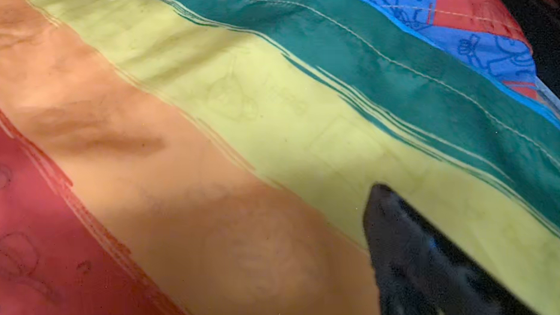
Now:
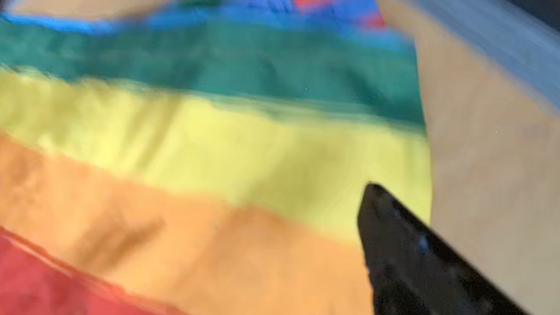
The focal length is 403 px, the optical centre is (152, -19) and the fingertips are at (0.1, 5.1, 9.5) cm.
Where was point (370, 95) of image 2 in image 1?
[504, 159]
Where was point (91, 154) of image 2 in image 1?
[102, 43]
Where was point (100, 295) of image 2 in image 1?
[38, 172]
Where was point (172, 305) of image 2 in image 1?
[122, 243]
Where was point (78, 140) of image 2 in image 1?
[94, 24]
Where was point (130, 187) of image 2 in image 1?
[135, 91]
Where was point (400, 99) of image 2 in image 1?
[545, 186]
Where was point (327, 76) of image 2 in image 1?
[449, 107]
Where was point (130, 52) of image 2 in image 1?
out of view
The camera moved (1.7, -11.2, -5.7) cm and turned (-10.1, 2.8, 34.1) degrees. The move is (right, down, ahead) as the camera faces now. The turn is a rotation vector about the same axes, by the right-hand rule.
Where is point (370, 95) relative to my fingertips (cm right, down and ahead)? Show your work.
In image 1: (504, 159)
Lens distortion: small
Without the rotation = (504, 159) rotated by (10.1, -2.8, -34.1) degrees = (483, -126)
Disparity in y = -126 - 95 = -221 px
Pixels from centre = -126 - (-19) = -107 px
Depth = (focal length · move down - pixels from centre · move ahead) / disparity = (403 · (-11.2) - (-107) · (-5.7)) / (-221) = (-4513.6 - 609.9) / (-221) = -5123.5 / (-221) = 23.2 cm
Right of the camera ≈ 12.5 cm
Down from the camera ≈ 6.1 cm
Offset = (right, down, depth) - fingertips = (12.5, 6.1, 23.2) - (0.1, 5.1, 9.5) = (12.4, 1.0, 13.7) cm
Between the fingers? no
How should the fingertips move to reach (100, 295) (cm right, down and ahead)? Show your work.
In image 1: (38, 172)
Lens distortion: small, but non-square pixels can throw off triangulation
Depth ≈ 24.5 cm
Right of the camera ≈ -3.2 cm
Down from the camera ≈ 17.8 cm
Offset = (right, down, depth) - fingertips = (-3.2, 17.8, 24.5) - (0.1, 5.1, 9.5) = (-3.3, 12.7, 15.0) cm
Between the fingers? no
